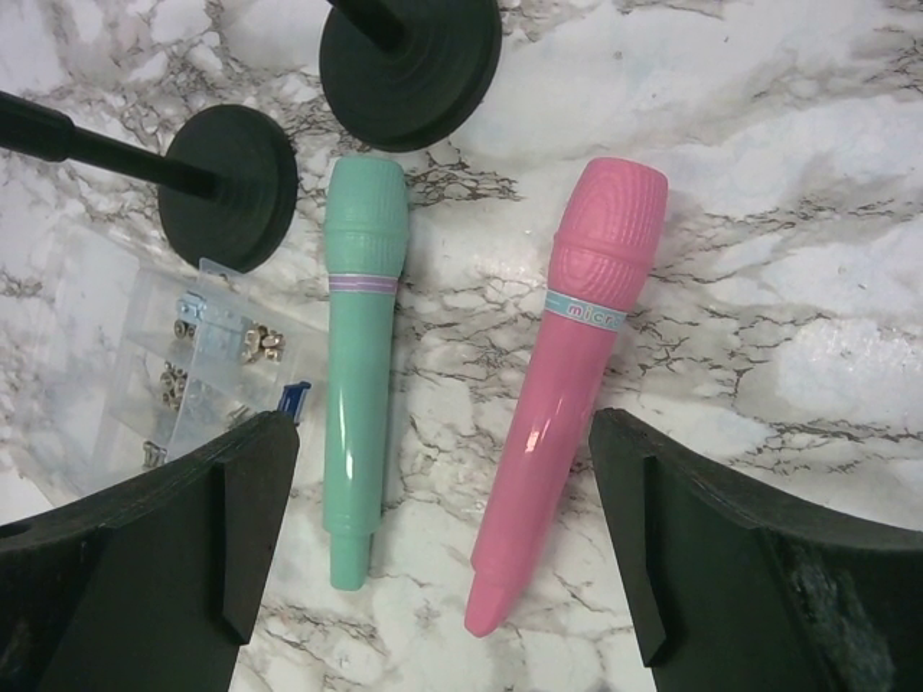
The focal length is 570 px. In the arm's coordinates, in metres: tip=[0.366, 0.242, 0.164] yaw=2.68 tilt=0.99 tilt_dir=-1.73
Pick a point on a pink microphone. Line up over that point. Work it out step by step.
Pink microphone: at (610, 229)
Spot straight below the gripper: (555, 404)
Gap right in the picture ≈ 0.028 m
Gap up in the picture ≈ 0.072 m
Picture right, in the arm's axes = (cos(yaw), sin(yaw)) = (cos(2.68), sin(2.68)) = (-0.895, 0.445)
Picture up, in the arm's axes = (-sin(yaw), cos(yaw)) = (-0.445, -0.895)
Move = gap right × picture right + gap up × picture up = 0.028 × (-0.895, 0.445) + 0.072 × (-0.445, -0.895) = (-0.057, -0.052) m
Goal = tip + move = (0.366, 0.242) + (-0.057, -0.052) = (0.309, 0.190) m
Length of the move = √((-0.057)² + (-0.052)²) = 0.077 m
Lined up already (within 0.02 m)? 0.077 ≥ 0.02, so no
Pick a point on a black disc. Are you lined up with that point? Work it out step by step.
Black disc: at (401, 100)
Spot straight below the gripper: (555, 404)
Gap right in the picture ≈ -0.086 m
Gap up in the picture ≈ 0.163 m
Picture right, in the arm's axes = (cos(yaw), sin(yaw)) = (cos(2.68), sin(2.68)) = (-0.895, 0.445)
Picture up, in the arm's axes = (-sin(yaw), cos(yaw)) = (-0.445, -0.895)
Move = gap right × picture right + gap up × picture up = -0.086 × (-0.895, 0.445) + 0.163 × (-0.445, -0.895) = (0.004, -0.184) m
Goal = tip + move = (0.366, 0.242) + (0.004, -0.184) = (0.370, 0.058) m
Length of the move = √(0.004² + (-0.184)²) = 0.184 m
Lined up (within 0.02 m)? 0.184 ≥ 0.02, so no
